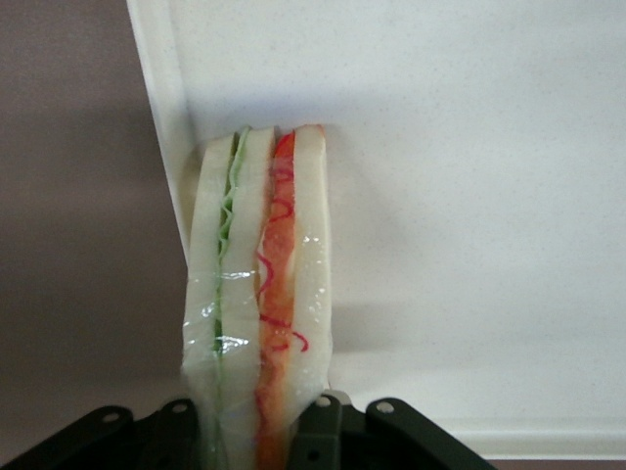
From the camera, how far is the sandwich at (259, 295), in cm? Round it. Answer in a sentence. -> The distance between the lens and the sandwich at (259, 295) is 13 centimeters.
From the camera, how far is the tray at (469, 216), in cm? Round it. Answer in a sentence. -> The distance between the lens and the tray at (469, 216) is 17 centimeters.
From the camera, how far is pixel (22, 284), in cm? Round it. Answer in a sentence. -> The distance between the lens and pixel (22, 284) is 20 centimeters.
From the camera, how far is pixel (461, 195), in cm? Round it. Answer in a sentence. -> The distance between the lens and pixel (461, 195) is 17 centimeters.
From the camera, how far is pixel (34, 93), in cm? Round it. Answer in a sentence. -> The distance between the lens and pixel (34, 93) is 16 centimeters.
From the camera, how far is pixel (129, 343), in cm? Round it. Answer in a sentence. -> The distance between the lens and pixel (129, 343) is 21 centimeters.
